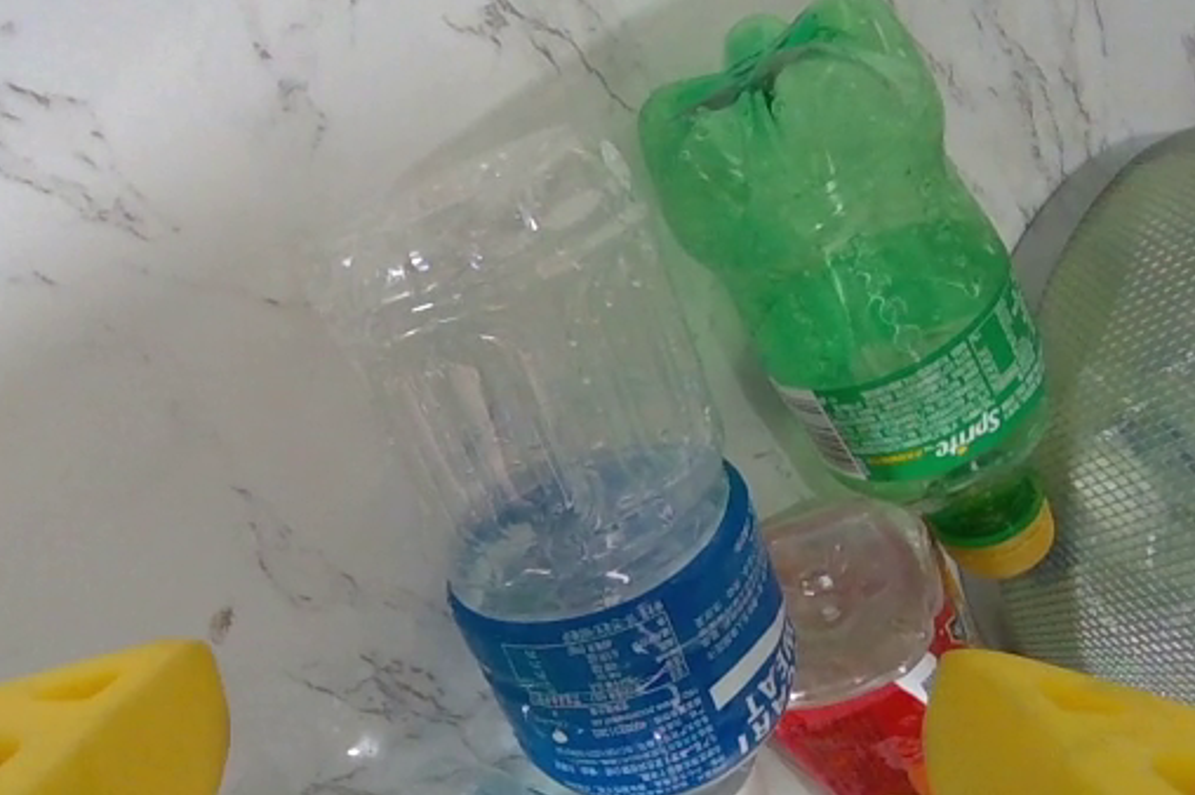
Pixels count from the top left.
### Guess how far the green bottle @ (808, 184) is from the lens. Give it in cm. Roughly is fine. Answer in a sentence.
The distance between the lens and the green bottle @ (808, 184) is 18 cm.

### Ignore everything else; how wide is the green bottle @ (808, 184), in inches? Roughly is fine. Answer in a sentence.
To fit around the green bottle @ (808, 184), the fingers should spread 2 in.

